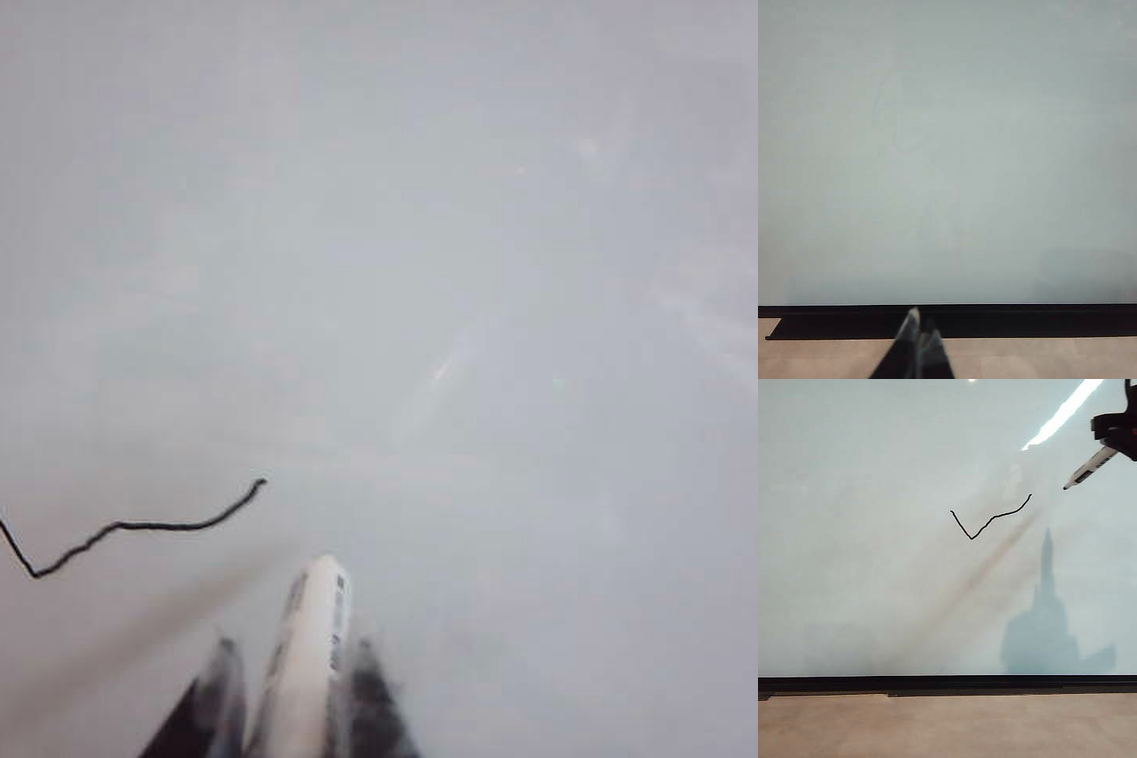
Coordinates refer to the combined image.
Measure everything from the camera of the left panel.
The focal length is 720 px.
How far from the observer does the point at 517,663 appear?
230mm

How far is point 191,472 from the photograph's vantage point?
240mm

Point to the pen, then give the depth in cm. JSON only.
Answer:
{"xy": [306, 654], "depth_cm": 10.3}

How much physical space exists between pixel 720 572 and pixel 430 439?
9.0 centimetres

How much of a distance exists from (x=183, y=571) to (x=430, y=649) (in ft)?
0.29

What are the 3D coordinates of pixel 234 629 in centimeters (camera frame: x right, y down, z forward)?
(-5.1, 8.7, 25.1)

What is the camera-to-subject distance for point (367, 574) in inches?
9.17

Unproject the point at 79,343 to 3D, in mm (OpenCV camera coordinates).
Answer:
(-101, -12, 239)

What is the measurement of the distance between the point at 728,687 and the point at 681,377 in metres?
0.10

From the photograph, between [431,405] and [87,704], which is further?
[87,704]

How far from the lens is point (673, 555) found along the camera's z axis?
210 mm

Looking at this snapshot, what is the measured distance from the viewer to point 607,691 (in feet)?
0.74

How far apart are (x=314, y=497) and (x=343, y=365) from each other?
0.05 meters

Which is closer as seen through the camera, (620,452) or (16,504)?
(620,452)

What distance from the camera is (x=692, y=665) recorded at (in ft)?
0.71

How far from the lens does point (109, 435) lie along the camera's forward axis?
24.4 cm

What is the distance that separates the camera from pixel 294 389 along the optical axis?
0.22m
